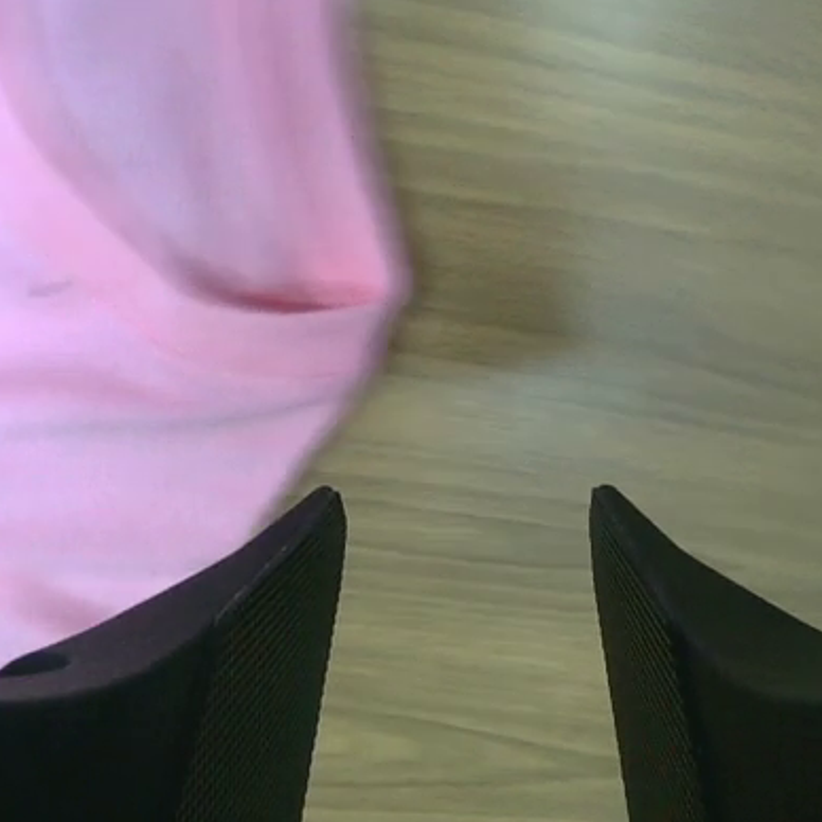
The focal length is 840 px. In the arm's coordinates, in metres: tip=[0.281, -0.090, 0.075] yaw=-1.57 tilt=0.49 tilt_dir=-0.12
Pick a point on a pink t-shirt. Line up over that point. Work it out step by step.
Pink t-shirt: pixel (111, 274)
Where the gripper would land: (457, 389)
Error right in the image ≈ -0.075 m
Error up in the image ≈ 0.031 m
Image right, in the arm's axes = (cos(yaw), sin(yaw)) = (cos(-1.57), sin(-1.57)) = (0.001, -1.000)
Image up, in the arm's axes = (-sin(yaw), cos(yaw)) = (1.000, 0.001)
Move = error right × image right + error up × image up = -0.075 × (0.001, -1.000) + 0.031 × (1.000, 0.001) = (0.031, 0.075) m
New position = tip + move = (0.281, -0.090) + (0.031, 0.075) = (0.312, -0.015) m
Length of the move = √(0.031² + 0.075²) = 0.081 m
Lined up before moving (within 0.02 m)? 0.081 ≥ 0.02, so no
